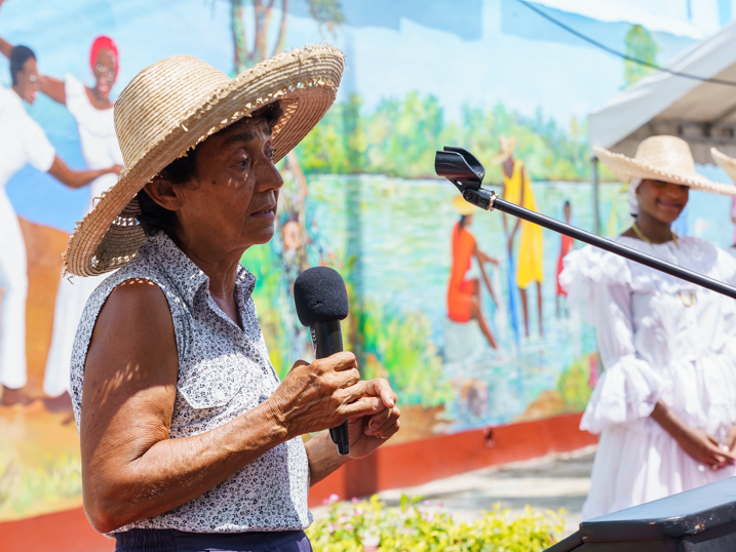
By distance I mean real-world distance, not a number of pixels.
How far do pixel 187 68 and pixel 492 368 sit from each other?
288 inches

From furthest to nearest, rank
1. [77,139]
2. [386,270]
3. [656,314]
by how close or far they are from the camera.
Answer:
[386,270]
[77,139]
[656,314]

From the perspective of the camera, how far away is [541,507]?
6.96 m

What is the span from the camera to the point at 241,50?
7032 mm

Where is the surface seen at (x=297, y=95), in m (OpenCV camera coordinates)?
(-0.15, -0.39, 1.99)

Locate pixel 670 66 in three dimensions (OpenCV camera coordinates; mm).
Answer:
(2193, -1520, 6490)

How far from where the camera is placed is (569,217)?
9879 millimetres

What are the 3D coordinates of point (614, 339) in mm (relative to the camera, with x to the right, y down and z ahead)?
(987, 253, 3574)

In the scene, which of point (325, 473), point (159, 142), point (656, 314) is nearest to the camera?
point (159, 142)

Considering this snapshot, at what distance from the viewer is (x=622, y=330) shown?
11.7 ft

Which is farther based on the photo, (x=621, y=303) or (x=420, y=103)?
(x=420, y=103)

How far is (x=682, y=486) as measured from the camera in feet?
11.5

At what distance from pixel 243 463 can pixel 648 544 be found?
0.69 m

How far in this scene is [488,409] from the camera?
875 cm

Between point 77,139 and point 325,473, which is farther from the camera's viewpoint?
point 77,139

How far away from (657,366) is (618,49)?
7.66 metres

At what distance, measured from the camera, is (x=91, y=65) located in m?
6.11

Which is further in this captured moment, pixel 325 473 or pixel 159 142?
pixel 325 473

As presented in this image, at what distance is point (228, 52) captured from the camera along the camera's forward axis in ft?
22.8

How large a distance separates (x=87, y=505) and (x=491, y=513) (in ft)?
7.82

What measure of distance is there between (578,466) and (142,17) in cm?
577

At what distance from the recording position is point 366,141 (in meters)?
7.87

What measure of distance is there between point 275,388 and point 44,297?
434cm
